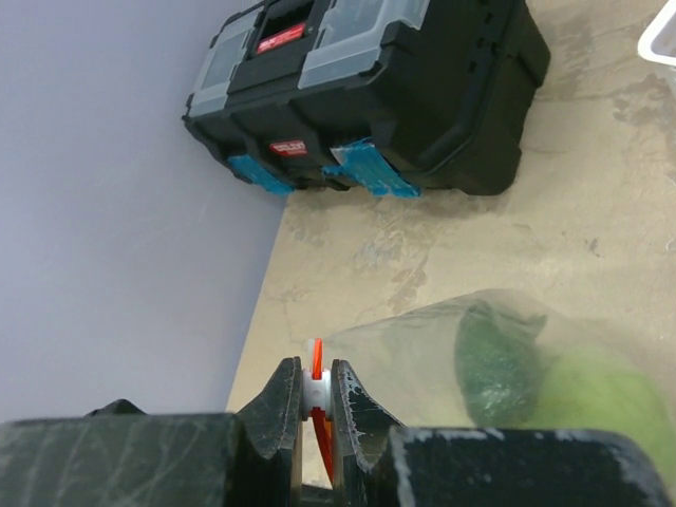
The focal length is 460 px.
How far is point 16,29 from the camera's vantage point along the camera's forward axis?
0.524 m

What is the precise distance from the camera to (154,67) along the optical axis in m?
0.633

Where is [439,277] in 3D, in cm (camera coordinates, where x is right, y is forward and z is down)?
(11.0, 49.9, 2.6)

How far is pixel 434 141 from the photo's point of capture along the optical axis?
396mm

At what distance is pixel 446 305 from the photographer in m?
0.477

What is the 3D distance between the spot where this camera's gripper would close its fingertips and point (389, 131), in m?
0.283

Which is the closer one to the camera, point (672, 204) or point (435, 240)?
point (672, 204)

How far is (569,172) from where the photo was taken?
0.437 metres

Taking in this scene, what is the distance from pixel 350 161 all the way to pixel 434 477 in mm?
434

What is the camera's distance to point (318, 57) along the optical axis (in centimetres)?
41.6

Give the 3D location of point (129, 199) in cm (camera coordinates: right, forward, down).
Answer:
(-28.4, 61.4, -7.4)

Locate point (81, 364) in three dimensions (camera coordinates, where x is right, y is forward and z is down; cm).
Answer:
(-33.1, 57.7, 14.4)

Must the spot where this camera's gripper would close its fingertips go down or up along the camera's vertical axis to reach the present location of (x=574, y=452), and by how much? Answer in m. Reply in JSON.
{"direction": "up", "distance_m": 0.023}

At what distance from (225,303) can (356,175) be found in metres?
0.346

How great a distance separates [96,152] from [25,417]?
0.339 metres

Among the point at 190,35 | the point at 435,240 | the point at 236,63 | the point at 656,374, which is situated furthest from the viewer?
the point at 190,35

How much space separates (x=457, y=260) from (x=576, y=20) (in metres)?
0.282

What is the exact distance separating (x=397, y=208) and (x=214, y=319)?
0.332 metres

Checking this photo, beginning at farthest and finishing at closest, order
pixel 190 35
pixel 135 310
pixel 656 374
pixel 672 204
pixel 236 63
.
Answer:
pixel 190 35, pixel 135 310, pixel 236 63, pixel 672 204, pixel 656 374

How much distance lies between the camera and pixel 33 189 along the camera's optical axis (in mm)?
539

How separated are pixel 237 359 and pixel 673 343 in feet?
1.879

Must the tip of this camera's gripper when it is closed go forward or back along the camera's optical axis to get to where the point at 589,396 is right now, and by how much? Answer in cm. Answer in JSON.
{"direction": "forward", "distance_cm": 21.1}

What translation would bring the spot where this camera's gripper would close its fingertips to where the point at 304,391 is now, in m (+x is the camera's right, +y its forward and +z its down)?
(-0.002, -0.023, -0.001)

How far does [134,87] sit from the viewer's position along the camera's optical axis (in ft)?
2.021

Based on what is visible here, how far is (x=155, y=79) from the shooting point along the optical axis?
635 mm

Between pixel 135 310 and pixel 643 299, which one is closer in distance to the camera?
pixel 643 299

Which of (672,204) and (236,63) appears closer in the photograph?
(672,204)
